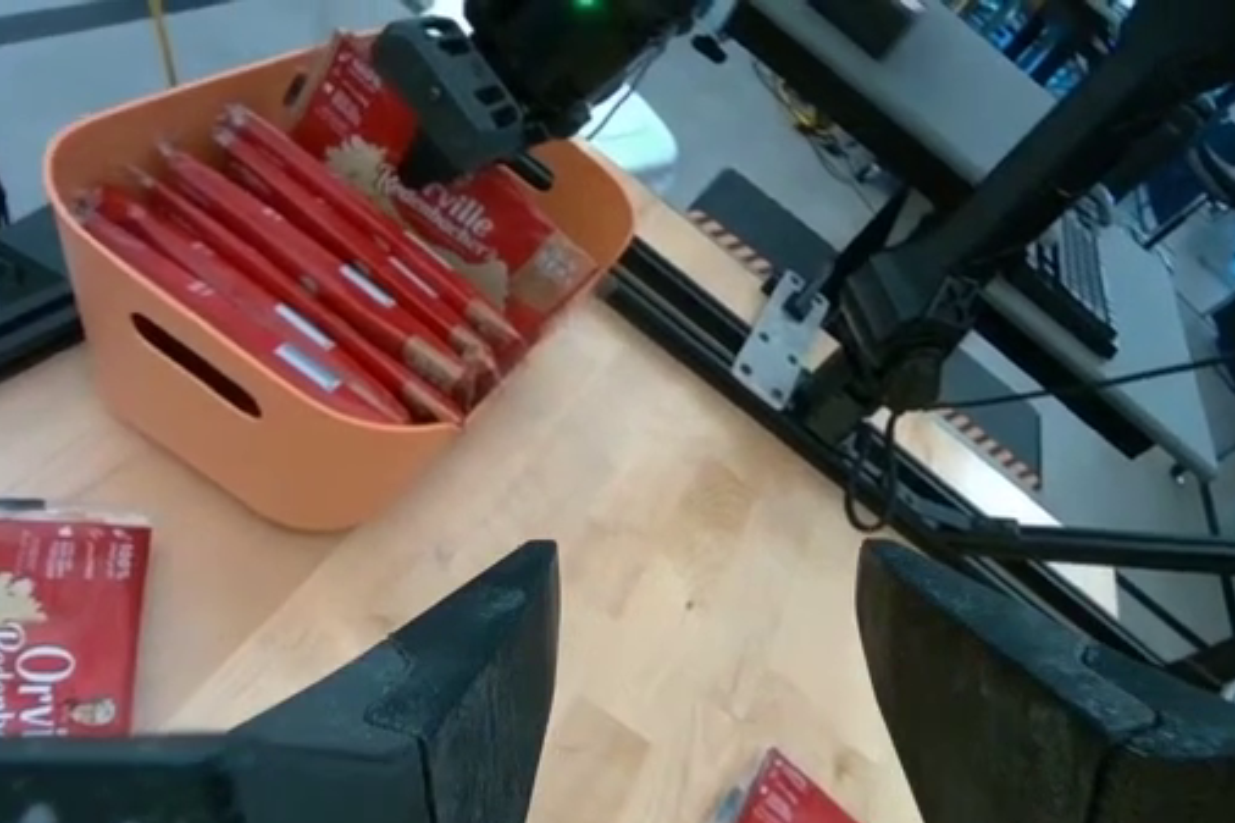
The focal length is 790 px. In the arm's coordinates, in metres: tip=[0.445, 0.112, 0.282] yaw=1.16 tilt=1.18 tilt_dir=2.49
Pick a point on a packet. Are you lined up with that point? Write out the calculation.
Packet: pixel (477, 218)
Going straight down, the gripper lands: below the image
Offset right in the image ≈ -0.027 m
Offset up in the image ≈ 0.292 m
Image right, in the arm's axes = (cos(yaw), sin(yaw)) = (cos(1.16), sin(1.16)) = (0.399, 0.917)
Image up, in the arm's axes = (-sin(yaw), cos(yaw)) = (-0.917, 0.399)
Move = offset right × image right + offset up × image up = -0.027 × (0.399, 0.917) + 0.292 × (-0.917, 0.399) = (-0.279, 0.092) m
Goal = tip + move = (0.445, 0.112) + (-0.279, 0.092) = (0.166, 0.204) m
Length of the move = √((-0.279)² + 0.092²) = 0.294 m
Lined up (within 0.02 m)? 0.294 ≥ 0.02, so no
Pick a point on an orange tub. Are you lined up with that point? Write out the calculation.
Orange tub: pixel (313, 467)
Going straight down, the gripper lands: below the image
Offset right in the image ≈ -0.055 m
Offset up in the image ≈ 0.156 m
Image right, in the arm's axes = (cos(yaw), sin(yaw)) = (cos(1.16), sin(1.16)) = (0.399, 0.917)
Image up, in the arm's axes = (-sin(yaw), cos(yaw)) = (-0.917, 0.399)
Move = offset right × image right + offset up × image up = -0.055 × (0.399, 0.917) + 0.156 × (-0.917, 0.399) = (-0.165, 0.012) m
Goal = tip + move = (0.445, 0.112) + (-0.165, 0.012) = (0.280, 0.124) m
Length of the move = √((-0.165)² + 0.012²) = 0.165 m
Lined up (within 0.02 m)? 0.165 ≥ 0.02, so no
